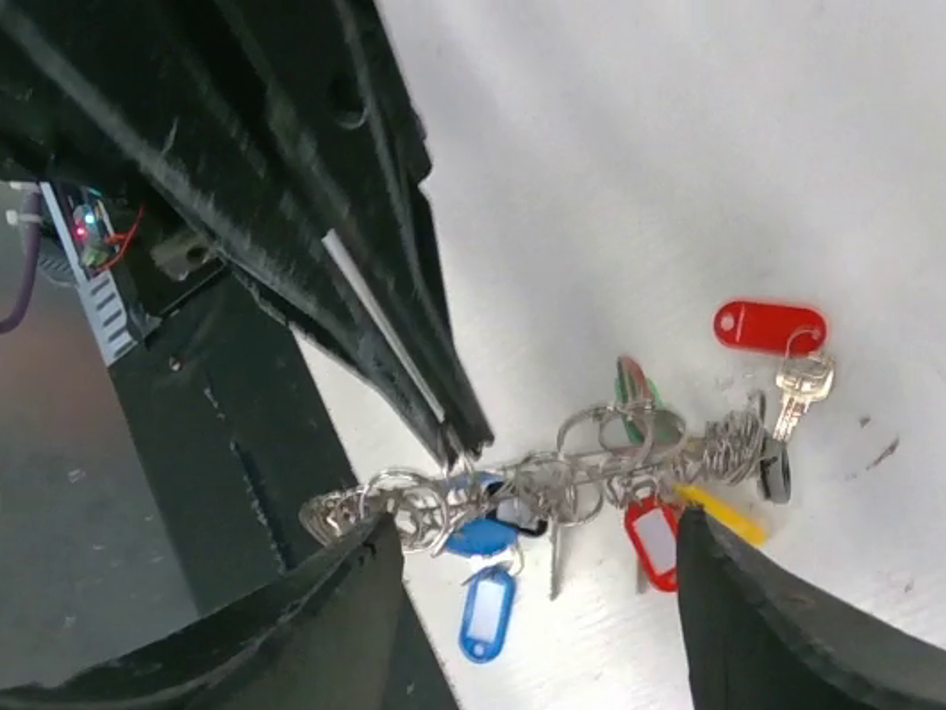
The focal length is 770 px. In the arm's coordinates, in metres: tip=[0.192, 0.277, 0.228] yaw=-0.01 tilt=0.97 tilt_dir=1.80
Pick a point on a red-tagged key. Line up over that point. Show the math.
Red-tagged key: at (777, 329)
Spot straight below the gripper: (694, 498)
Offset right in the picture ≈ 0.036 m
Offset up in the picture ≈ 0.075 m
Picture right, in the arm's axes = (cos(yaw), sin(yaw)) = (cos(-0.01), sin(-0.01)) = (1.000, -0.010)
Picture up, in the arm's axes = (-sin(yaw), cos(yaw)) = (0.010, 1.000)
Move = offset right × picture right + offset up × picture up = 0.036 × (1.000, -0.010) + 0.075 × (0.010, 1.000) = (0.037, 0.075) m
New position = tip + move = (0.192, 0.277) + (0.037, 0.075) = (0.229, 0.352) m
Distance to move = √(0.037² + 0.075²) = 0.084 m
Lined up already (within 0.02 m)? 0.084 ≥ 0.02, so no
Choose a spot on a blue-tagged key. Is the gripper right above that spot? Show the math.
Blue-tagged key: at (493, 584)
Spot straight below the gripper: (694, 498)
Offset right in the picture ≈ -0.098 m
Offset up in the picture ≈ -0.043 m
Picture right, in the arm's axes = (cos(yaw), sin(yaw)) = (cos(-0.01), sin(-0.01)) = (1.000, -0.010)
Picture up, in the arm's axes = (-sin(yaw), cos(yaw)) = (0.010, 1.000)
Move = offset right × picture right + offset up × picture up = -0.098 × (1.000, -0.010) + (-0.043) × (0.010, 1.000) = (-0.098, -0.042) m
New position = tip + move = (0.192, 0.277) + (-0.098, -0.042) = (0.094, 0.235) m
Distance to move = √((-0.098)² + (-0.042)²) = 0.107 m
Lined up (within 0.02 m)? 0.107 ≥ 0.02, so no
